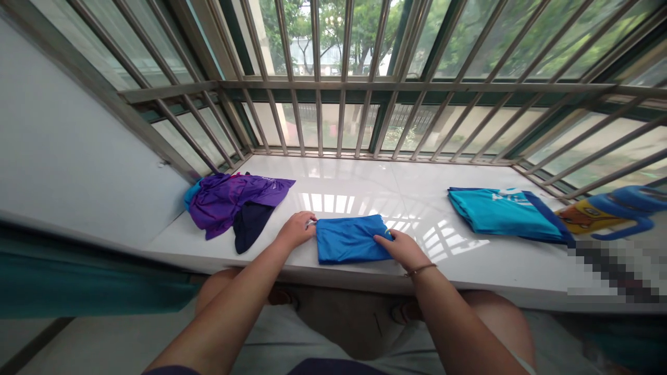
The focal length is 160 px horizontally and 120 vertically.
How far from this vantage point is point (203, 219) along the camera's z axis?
0.505m

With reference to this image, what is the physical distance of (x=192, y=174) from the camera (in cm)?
58.9

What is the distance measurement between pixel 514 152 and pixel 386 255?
0.992m

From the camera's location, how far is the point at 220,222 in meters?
0.527

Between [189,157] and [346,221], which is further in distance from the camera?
[189,157]

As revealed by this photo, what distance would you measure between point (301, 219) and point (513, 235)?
68.5 centimetres

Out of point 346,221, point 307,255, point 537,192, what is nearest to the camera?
point 307,255

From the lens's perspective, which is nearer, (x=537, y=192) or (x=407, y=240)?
(x=407, y=240)

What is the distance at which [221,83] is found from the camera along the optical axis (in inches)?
24.33

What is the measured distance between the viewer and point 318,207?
1503 millimetres

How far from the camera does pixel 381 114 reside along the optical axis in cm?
73.9

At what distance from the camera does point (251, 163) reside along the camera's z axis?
1.035m

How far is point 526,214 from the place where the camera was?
0.503 m

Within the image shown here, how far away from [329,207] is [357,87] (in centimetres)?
119.0

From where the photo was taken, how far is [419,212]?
1.150 meters

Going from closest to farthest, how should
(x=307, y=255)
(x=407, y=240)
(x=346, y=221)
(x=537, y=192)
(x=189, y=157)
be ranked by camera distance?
(x=407, y=240), (x=307, y=255), (x=346, y=221), (x=537, y=192), (x=189, y=157)

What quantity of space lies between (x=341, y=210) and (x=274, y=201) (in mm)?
937

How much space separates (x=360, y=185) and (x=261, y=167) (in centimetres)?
68.1

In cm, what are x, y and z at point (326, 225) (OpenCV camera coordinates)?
(-0.7, 18.4, 52.7)

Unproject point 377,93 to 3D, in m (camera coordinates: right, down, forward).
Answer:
(0.198, -0.484, 0.664)

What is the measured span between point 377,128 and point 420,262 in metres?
0.728

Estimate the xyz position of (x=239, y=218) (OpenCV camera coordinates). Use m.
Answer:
(-0.300, 0.162, 0.545)
